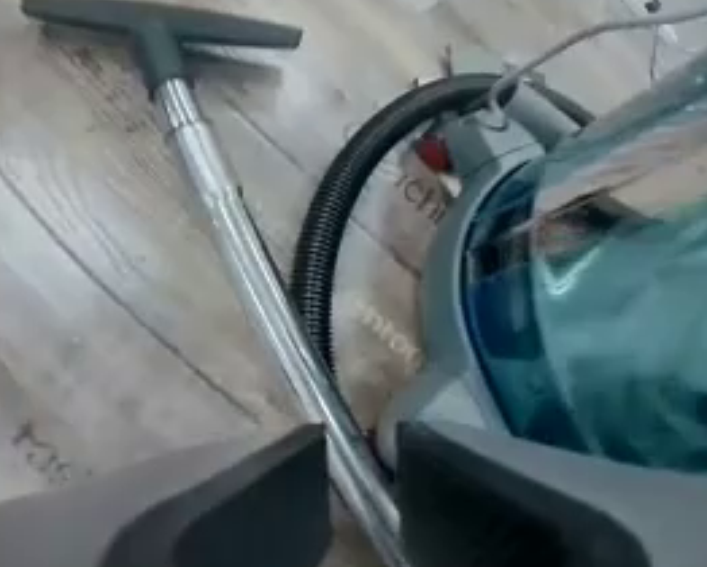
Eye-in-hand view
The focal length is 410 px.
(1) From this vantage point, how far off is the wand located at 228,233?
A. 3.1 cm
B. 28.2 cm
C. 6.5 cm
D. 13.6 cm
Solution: B
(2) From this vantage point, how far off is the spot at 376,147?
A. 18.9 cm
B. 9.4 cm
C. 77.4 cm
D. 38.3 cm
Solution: D
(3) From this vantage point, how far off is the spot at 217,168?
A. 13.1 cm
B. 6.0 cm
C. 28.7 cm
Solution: C
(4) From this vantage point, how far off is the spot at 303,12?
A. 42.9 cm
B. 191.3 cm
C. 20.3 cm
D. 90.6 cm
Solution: A
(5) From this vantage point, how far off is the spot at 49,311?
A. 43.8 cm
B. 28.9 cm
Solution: B
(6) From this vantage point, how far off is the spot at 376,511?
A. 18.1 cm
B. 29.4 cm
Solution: B
